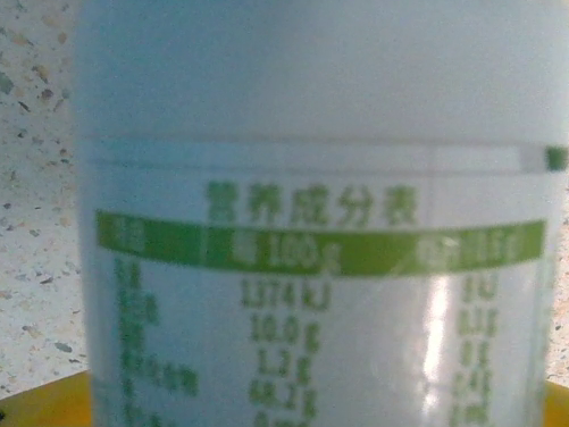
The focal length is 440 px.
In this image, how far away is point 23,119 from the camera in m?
0.111

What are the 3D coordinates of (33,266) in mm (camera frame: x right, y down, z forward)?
(-74, 16, 132)

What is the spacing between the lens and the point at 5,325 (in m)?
0.142

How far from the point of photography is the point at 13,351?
14.8 cm

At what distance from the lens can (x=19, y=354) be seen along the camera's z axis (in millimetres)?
148

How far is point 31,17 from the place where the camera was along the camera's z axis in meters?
0.100

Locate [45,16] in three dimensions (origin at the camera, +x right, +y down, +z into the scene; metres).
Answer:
(-0.054, -0.045, 0.100)

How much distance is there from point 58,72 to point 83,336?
85mm

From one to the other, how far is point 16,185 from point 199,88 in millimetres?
102

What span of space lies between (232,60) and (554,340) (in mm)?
169

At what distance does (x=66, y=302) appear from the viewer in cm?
13.9

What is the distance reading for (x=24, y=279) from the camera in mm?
134

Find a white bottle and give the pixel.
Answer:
(323, 162)

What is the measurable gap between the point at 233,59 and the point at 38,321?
5.32 inches

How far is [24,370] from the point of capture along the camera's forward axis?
0.152 m
